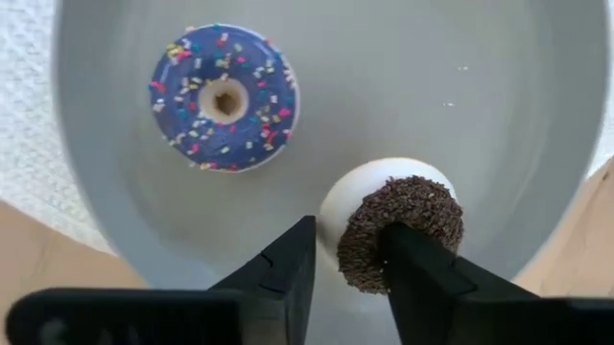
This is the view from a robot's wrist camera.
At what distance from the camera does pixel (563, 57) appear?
Maybe 5.0 inches.
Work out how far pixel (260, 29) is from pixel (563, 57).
It comes to 4.9 inches.
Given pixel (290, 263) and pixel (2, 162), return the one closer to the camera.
It's pixel (290, 263).
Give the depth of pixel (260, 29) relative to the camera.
About 4.4 inches from the camera.
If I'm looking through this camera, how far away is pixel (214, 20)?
About 4.3 inches.
